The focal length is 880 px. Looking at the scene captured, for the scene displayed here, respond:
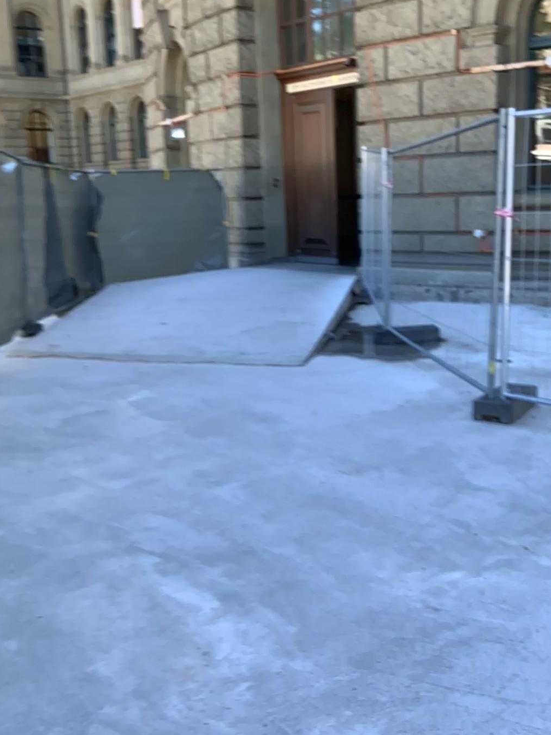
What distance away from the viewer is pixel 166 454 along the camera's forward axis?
16.3 feet

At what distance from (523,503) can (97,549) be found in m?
1.95

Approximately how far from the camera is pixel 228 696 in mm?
2551

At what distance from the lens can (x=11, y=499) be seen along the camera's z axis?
4299 mm

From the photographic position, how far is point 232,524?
12.9 feet

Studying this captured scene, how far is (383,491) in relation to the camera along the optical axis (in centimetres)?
431

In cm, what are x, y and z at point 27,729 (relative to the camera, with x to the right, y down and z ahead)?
(-67, 98, 243)

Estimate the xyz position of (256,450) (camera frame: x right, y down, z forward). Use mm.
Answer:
(-104, 478, 5015)

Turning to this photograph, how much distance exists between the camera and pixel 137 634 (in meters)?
2.93

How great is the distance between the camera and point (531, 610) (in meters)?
3.01

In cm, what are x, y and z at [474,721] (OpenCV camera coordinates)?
(54, 97, 238)

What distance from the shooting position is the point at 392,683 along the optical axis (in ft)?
8.47

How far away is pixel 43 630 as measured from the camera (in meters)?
2.99
